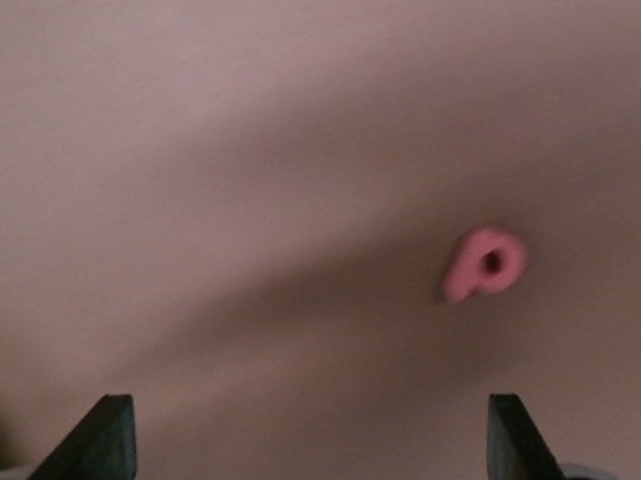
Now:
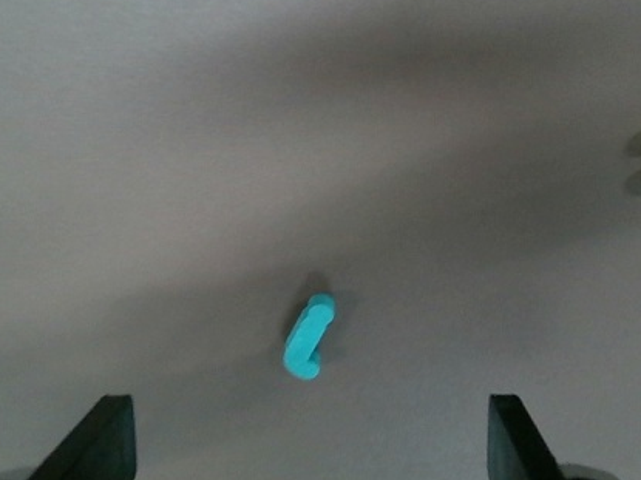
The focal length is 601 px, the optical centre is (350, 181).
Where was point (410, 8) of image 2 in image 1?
[538, 301]
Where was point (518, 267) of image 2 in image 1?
[631, 471]
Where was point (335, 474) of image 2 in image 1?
out of view
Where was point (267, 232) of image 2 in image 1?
[443, 467]
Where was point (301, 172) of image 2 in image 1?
[467, 420]
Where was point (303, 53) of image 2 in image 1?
[465, 339]
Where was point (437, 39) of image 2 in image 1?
[559, 319]
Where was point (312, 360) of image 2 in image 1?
out of view
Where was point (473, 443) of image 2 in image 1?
out of view
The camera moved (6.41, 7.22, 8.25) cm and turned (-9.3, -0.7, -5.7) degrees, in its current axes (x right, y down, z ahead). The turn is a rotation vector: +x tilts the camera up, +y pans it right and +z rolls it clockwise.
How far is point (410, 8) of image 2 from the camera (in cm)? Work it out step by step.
In image 1: (538, 301)
Lens distortion: small
Without the rotation = (538, 301) rotated by (9.3, 0.7, 5.7) degrees = (534, 220)
Shift in y = 220 - 8 = 212 px
Pixels from centre = 220 - 181 = 39 px
Depth = (focal length * move down - pixels from centre * move ahead) / shift = (601 * 7.22 - 39 * 8.25) / 212 = (4339.22 - 321.75) / 212 = 4017.47 / 212 = 19.0 cm
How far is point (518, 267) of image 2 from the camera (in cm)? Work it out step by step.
In image 1: (631, 471)
Lens distortion: small
Without the rotation = (631, 471) rotated by (9.3, 0.7, 5.7) degrees = (598, 384)
Shift in y = 384 - 267 = 117 px
Pixels from centre = 384 - 181 = 203 px
Depth = (focal length * move down - pixels from centre * move ahead) / shift = (601 * 7.22 - 203 * 8.25) / 117 = (4339.22 - 1674.75) / 117 = 2664.47 / 117 = 22.8 cm
